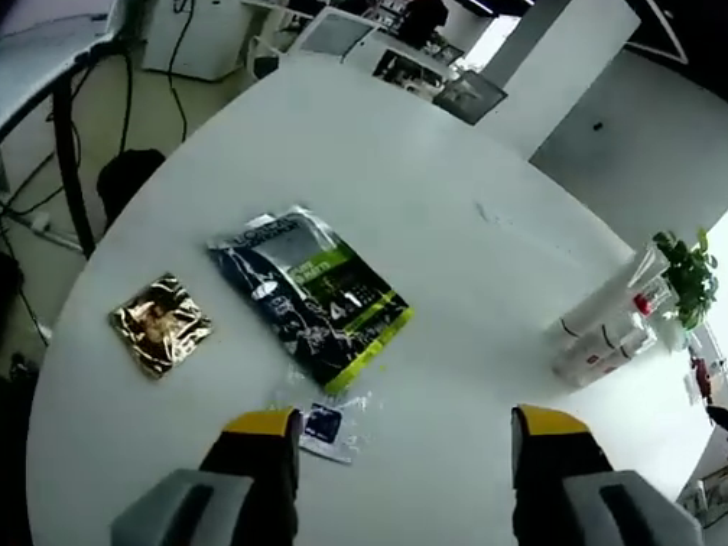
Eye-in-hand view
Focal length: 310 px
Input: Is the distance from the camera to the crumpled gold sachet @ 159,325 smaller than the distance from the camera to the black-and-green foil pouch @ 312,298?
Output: Yes.
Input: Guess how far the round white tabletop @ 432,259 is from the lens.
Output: 34.1 cm.
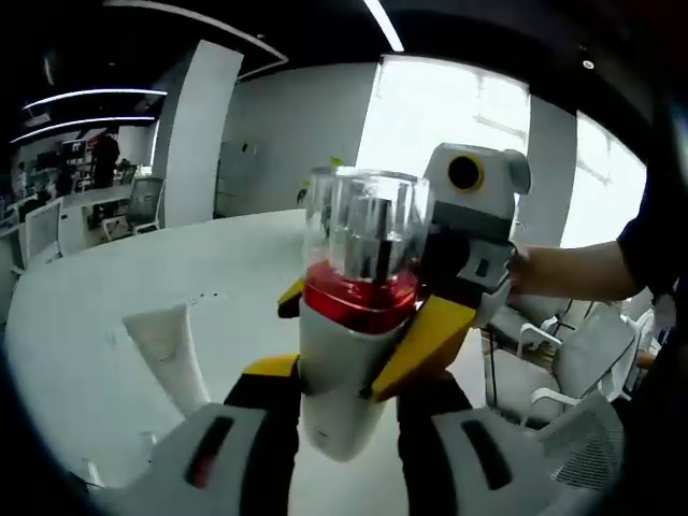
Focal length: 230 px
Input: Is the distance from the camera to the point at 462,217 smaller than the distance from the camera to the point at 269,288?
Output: Yes.
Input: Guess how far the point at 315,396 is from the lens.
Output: 8.4 cm.
